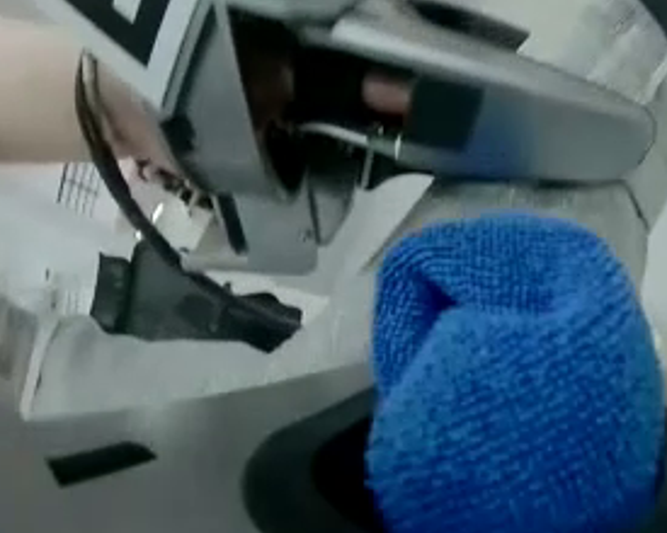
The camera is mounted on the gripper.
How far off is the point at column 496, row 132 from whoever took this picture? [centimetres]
About 8.4 centimetres.
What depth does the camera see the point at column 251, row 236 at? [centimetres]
About 15.3 centimetres.
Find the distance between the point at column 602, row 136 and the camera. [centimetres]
About 7.6 centimetres.
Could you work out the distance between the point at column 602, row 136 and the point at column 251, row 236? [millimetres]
About 130 millimetres.
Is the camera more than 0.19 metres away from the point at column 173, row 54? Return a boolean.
False
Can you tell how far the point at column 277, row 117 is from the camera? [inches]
About 4.1 inches.
